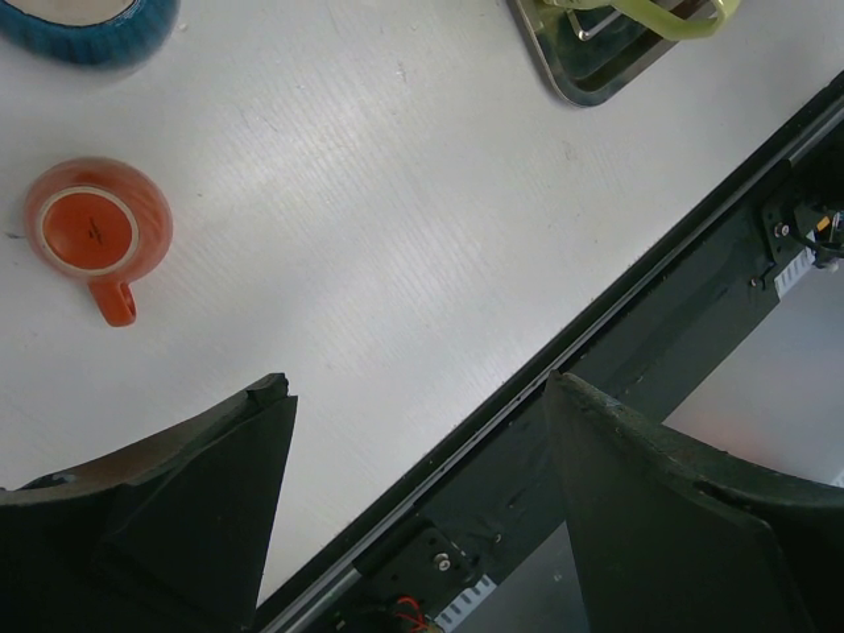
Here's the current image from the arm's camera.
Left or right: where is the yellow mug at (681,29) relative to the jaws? right
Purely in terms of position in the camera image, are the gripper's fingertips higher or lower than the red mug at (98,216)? lower
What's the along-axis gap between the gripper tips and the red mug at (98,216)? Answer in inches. 3.7 inches
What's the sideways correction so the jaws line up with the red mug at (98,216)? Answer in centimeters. 14.0 centimeters to the left
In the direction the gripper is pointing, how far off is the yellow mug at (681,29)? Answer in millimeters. 252 millimeters
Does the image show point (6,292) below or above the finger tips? above
